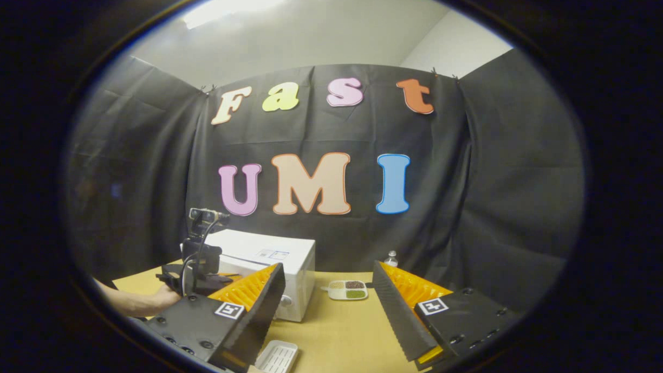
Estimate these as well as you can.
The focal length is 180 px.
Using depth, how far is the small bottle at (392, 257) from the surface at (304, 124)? around 0.82 metres
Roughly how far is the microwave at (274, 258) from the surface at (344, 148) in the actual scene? around 0.61 metres
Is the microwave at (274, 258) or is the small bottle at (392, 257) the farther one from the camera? the small bottle
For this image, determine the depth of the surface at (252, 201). around 0.81 metres
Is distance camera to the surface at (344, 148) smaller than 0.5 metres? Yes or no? no
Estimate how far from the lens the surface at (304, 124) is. around 0.82 metres
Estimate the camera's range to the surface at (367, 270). around 0.77 metres
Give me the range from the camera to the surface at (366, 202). around 0.79 metres
